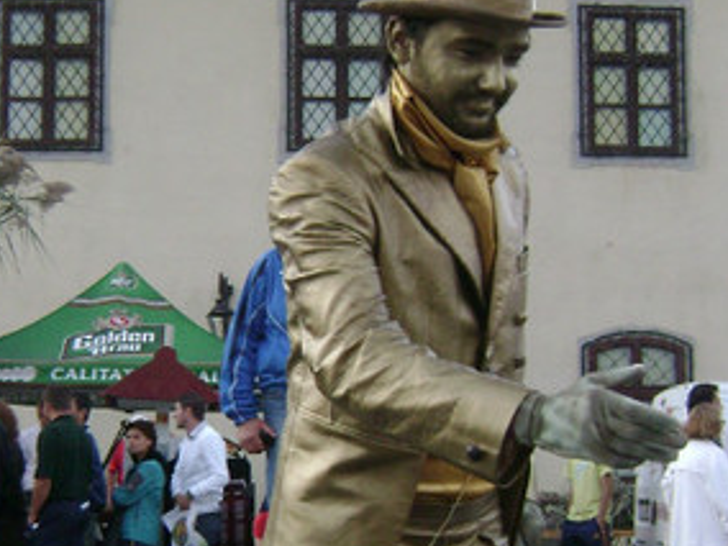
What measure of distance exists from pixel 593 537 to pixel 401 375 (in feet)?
35.8

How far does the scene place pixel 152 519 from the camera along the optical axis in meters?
12.0

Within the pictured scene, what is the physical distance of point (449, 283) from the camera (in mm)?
2946

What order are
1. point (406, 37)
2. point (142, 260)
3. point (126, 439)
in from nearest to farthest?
point (406, 37), point (126, 439), point (142, 260)

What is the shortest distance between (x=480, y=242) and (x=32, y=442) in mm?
11841

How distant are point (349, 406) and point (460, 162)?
571 millimetres

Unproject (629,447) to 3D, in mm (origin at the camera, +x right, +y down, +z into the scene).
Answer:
(346, 227, 2268)

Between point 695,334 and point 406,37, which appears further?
point 695,334

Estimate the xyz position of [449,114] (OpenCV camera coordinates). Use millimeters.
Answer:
(144, -265, 2942)

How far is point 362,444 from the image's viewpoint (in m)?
2.79

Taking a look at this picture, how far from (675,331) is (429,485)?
754 inches

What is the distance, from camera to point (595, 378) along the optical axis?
2386 mm

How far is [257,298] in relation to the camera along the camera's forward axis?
603 cm

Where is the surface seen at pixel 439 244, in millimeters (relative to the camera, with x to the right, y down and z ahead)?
(127, -47, 2936)

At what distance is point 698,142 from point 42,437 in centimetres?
1248

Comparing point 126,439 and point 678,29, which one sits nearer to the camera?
point 126,439

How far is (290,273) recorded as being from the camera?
9.22ft

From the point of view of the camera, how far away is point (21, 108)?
21.7 meters

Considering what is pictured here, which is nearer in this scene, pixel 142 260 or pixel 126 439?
pixel 126 439

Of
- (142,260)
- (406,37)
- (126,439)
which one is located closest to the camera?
(406,37)

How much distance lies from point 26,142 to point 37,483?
10607mm

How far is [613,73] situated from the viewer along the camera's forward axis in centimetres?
2205

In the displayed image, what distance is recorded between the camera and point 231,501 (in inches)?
499
